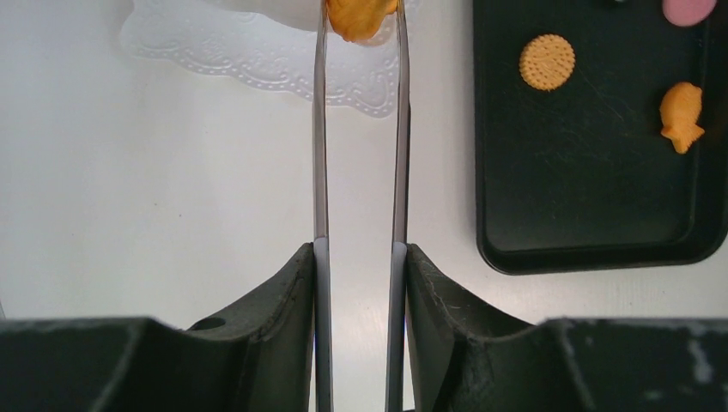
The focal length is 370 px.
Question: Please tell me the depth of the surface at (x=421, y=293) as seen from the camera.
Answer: 9.6 centimeters

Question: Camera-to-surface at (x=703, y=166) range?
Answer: 35.5 centimeters

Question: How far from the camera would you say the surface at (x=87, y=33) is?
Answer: 33.4 centimeters

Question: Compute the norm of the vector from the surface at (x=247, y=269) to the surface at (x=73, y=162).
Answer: 19.4 centimeters

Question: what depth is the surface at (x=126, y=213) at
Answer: 35.8 centimeters

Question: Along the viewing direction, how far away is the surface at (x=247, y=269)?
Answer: 36.9 centimeters

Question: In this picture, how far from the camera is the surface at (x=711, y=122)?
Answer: 34.7 centimeters

